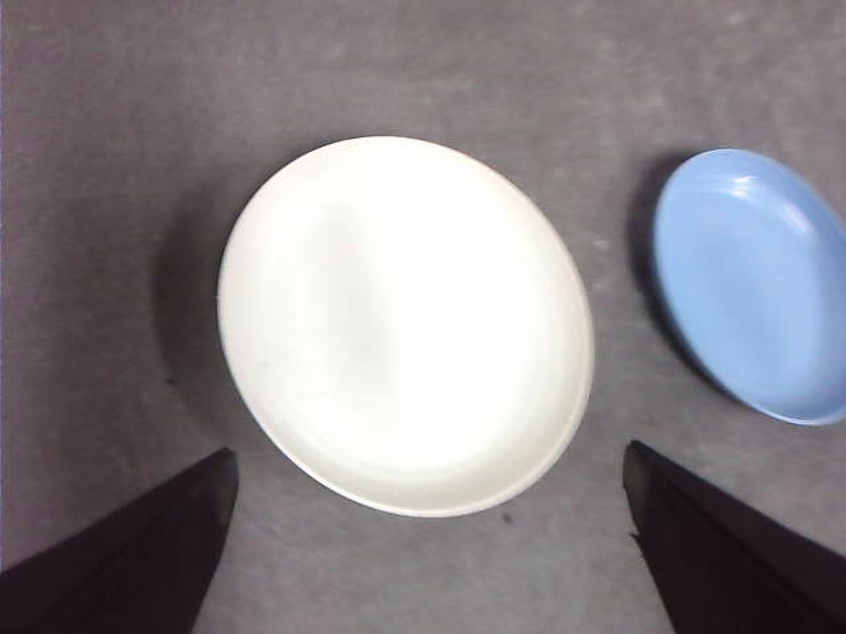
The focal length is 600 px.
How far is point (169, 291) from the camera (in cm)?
29.5
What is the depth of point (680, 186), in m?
0.42
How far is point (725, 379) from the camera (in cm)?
38.2
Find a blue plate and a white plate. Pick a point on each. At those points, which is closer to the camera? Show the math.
Blue plate: pixel (756, 284), depth ~ 43.9 cm
White plate: pixel (406, 324), depth ~ 33.4 cm
Compare the depths: 33.4 < 43.9
Answer: white plate
